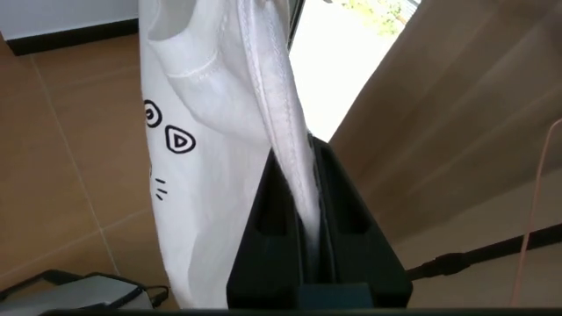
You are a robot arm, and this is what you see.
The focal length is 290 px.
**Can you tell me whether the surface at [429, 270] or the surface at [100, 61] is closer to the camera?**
surface at [429, 270]

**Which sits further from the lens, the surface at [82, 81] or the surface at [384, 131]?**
surface at [82, 81]

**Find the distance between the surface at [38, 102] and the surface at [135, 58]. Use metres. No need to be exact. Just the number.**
0.5

